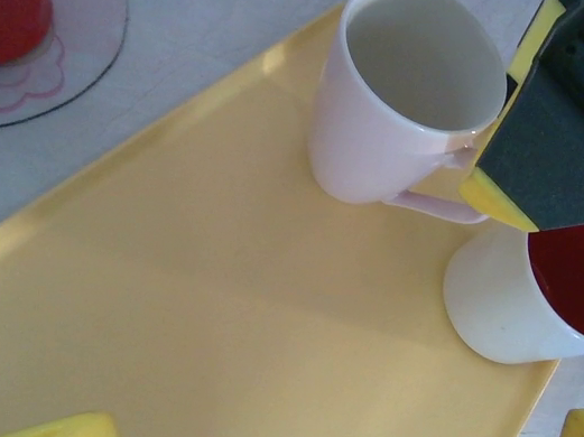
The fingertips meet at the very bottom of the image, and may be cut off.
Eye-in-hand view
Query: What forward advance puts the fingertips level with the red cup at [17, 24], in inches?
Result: 7in.
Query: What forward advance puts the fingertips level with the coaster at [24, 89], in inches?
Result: 7in.
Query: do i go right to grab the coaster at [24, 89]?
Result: No.
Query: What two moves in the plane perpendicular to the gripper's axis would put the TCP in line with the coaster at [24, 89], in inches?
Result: 7in to the left / 2in up.
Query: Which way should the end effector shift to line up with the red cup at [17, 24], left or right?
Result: Left.
